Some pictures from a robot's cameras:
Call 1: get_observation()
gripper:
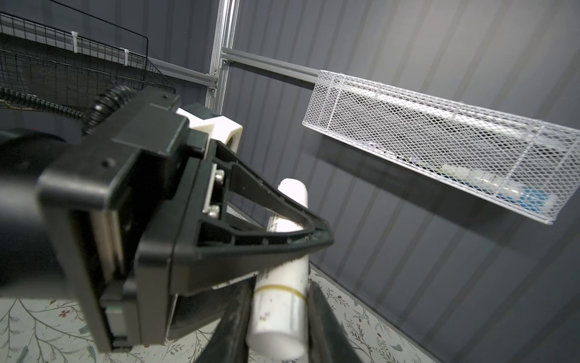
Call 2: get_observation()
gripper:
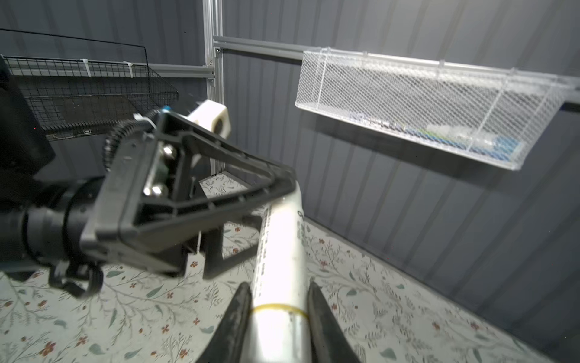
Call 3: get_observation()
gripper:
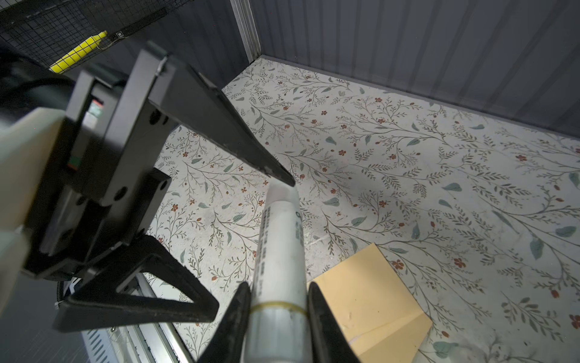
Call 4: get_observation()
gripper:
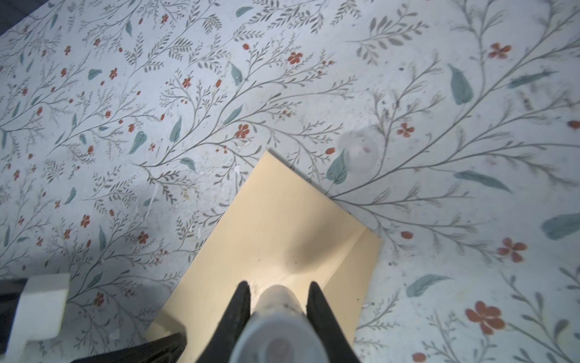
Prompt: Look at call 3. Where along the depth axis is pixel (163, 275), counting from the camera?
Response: 14.7 cm

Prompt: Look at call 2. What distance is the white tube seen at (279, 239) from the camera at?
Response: 9.8 cm

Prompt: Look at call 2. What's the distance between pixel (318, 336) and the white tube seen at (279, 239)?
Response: 4.0 cm

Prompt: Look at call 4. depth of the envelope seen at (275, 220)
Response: 18.8 cm

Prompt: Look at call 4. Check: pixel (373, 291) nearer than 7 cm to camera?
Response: no

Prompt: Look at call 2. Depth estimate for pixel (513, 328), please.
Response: 46.0 cm

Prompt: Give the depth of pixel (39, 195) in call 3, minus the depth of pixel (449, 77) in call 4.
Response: -7.8 cm

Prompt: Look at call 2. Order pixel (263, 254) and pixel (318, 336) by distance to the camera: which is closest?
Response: pixel (318, 336)

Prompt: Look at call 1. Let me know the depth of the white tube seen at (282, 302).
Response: 8.0 cm

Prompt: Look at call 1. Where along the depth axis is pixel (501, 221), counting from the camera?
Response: 37.3 cm

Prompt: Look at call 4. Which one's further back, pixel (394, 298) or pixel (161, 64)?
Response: pixel (161, 64)

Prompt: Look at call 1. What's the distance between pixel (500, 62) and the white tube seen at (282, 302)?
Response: 51.5 cm

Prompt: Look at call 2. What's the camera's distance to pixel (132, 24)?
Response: 53.5 cm

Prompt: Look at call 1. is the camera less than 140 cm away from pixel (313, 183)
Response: yes

